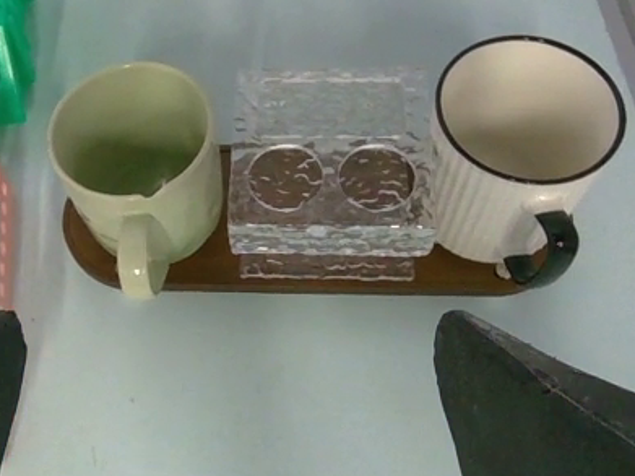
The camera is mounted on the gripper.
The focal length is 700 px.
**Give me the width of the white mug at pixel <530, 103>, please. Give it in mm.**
It measures about 74 millimeters.

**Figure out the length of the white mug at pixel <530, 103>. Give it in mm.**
About 119 millimeters.

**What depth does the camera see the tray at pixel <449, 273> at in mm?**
Maybe 399 millimeters.

